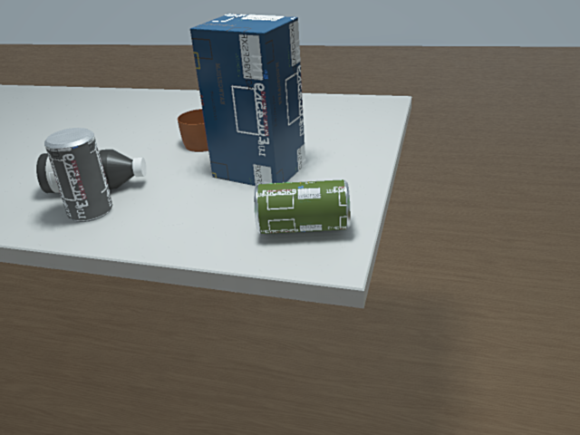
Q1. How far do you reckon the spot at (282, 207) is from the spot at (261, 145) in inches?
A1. 6.0 inches

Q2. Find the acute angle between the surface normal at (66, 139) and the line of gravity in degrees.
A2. 1 degree

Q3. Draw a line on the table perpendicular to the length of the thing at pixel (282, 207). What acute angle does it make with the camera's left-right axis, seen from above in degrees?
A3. 88 degrees

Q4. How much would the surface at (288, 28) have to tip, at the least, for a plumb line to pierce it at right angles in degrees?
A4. 89 degrees

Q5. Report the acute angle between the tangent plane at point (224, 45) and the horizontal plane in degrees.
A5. 90 degrees

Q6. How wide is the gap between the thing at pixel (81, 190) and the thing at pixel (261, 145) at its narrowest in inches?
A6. 6.3 inches

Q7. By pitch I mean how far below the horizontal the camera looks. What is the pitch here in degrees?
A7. 31 degrees

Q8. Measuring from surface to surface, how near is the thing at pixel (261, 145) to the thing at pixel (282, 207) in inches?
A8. 3.0 inches

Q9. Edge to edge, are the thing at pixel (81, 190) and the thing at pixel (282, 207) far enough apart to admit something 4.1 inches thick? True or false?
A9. true

